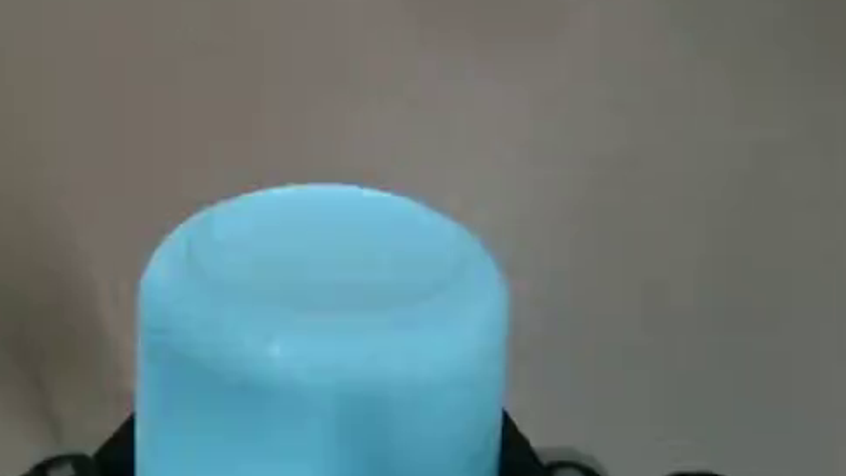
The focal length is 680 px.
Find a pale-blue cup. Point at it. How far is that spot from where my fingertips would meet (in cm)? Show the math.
Where the fingertips would meet: pixel (330, 397), depth ≈ 15.6 cm
Pale-blue cup: pixel (322, 323), depth ≈ 8.3 cm
Ahead = object depth − fingertip depth = 8.3 − 15.6 = -7.3 cm
Right of the fingertips ≈ 0.3 cm
Down from the fingertips ≈ -3.3 cm
Straight-line distance = √(ahead² + right² + down²) = √((-7.3)² + 0.3² + (-3.3)²) = 8.0 cm
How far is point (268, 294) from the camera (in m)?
0.088
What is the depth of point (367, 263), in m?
0.096
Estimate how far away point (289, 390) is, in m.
0.079
